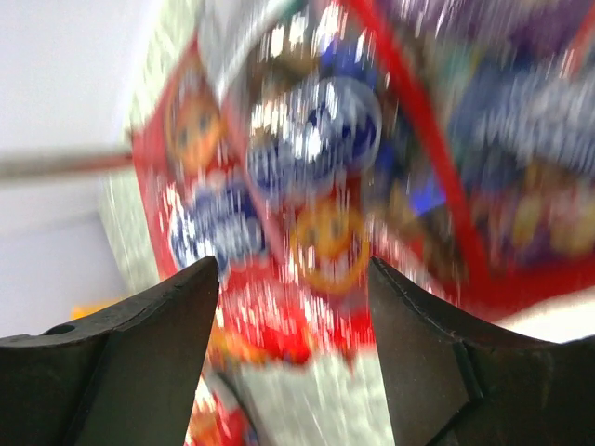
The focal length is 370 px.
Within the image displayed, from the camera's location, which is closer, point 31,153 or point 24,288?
point 31,153

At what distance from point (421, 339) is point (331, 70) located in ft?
0.34

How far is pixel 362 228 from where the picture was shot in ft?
0.50

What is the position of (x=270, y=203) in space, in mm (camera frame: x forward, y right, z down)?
(182, -17, -9)

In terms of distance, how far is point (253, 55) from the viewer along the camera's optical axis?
162 millimetres

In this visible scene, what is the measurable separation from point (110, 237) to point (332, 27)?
0.82 metres

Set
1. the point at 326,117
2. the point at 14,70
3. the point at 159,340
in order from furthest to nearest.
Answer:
the point at 14,70 > the point at 326,117 > the point at 159,340

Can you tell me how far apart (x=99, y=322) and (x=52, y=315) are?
83.8 centimetres

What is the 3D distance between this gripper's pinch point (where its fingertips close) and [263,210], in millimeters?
50

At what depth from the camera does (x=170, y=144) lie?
245mm

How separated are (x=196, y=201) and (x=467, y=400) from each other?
0.21 metres

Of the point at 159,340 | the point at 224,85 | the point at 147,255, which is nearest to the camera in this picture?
the point at 159,340

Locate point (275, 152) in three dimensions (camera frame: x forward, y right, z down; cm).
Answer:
(16.7, -1.3, -3.1)

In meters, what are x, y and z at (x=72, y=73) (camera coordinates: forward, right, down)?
(0.497, -0.321, -0.203)

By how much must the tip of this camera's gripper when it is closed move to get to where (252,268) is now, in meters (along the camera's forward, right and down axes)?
(0.069, -0.026, 0.010)

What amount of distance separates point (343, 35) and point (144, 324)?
11.6cm

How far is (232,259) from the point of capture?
23.3cm

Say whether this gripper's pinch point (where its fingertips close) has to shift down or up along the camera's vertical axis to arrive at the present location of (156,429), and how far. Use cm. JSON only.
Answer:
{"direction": "down", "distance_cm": 3.3}

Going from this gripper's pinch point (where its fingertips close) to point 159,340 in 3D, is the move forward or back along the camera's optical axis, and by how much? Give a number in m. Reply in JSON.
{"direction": "back", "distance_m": 0.060}

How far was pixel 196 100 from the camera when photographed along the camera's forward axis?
219mm

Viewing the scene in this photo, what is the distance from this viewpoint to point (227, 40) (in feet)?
0.57

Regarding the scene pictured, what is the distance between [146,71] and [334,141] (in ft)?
1.56

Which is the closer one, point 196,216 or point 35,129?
point 196,216

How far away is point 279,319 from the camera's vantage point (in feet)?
0.71

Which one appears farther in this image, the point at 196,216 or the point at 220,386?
the point at 220,386

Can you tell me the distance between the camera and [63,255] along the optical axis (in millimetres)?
807

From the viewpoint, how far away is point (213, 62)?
0.19 m
